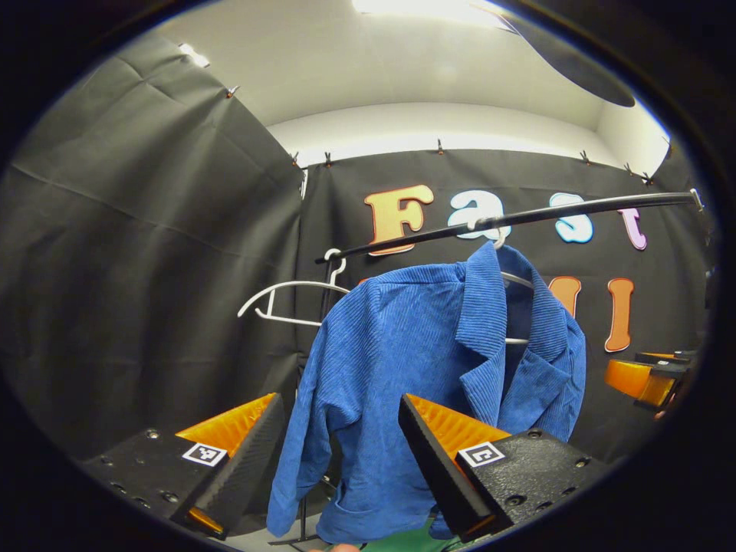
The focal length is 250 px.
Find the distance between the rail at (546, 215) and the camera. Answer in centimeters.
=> The rail at (546, 215) sits 27.1cm from the camera.
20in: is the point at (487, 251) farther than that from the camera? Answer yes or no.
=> No
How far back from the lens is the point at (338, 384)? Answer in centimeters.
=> The camera is separated from the point at (338, 384) by 22.6cm.
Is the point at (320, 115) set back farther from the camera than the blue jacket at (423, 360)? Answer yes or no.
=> Yes
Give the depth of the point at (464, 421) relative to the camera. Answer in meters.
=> The point at (464, 421) is at a depth of 0.098m.
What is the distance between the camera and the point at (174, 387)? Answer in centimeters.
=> The point at (174, 387) appears at a camera distance of 39.7cm.
